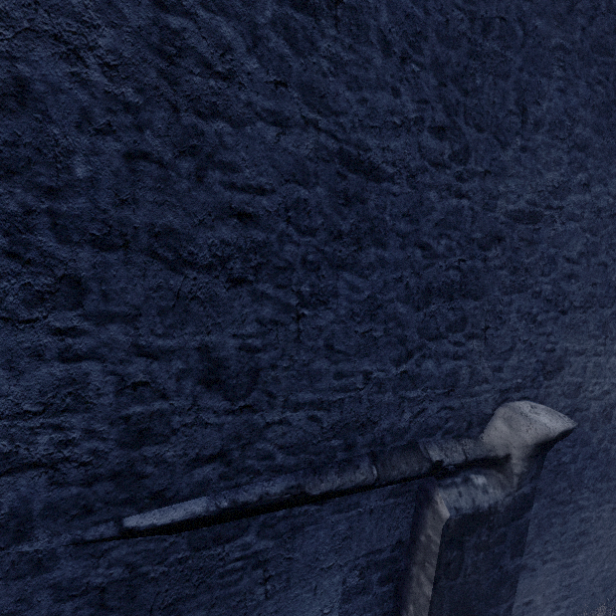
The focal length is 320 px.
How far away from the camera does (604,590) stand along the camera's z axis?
437 cm

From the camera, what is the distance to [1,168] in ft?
4.33

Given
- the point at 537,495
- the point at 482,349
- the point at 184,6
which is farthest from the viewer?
the point at 537,495

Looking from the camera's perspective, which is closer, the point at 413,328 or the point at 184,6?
the point at 184,6

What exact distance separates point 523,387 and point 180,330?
3.30m

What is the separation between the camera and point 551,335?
3255mm

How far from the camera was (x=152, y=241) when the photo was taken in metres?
1.61

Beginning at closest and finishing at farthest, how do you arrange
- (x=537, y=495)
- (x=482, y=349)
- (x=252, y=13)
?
(x=252, y=13)
(x=482, y=349)
(x=537, y=495)

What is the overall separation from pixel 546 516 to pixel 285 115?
492cm

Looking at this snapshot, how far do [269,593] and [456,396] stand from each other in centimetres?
213

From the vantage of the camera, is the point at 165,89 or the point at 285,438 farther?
the point at 285,438

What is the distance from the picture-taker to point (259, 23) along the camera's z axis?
5.61ft

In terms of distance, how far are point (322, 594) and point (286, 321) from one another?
2266 millimetres

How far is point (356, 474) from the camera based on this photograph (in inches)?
94.2

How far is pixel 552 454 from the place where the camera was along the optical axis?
356 centimetres

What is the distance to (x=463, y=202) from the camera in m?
2.61

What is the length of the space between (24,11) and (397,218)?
7.08ft

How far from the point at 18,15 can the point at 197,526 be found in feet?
8.68

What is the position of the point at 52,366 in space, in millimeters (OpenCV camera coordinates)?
(-1197, 274, 1491)

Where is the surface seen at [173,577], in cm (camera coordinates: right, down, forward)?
(-81, 163, 193)

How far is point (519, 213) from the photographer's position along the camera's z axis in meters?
2.87

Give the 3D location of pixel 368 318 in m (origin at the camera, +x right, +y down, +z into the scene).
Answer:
(0.45, 0.08, 2.34)

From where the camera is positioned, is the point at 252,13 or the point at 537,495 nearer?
the point at 252,13
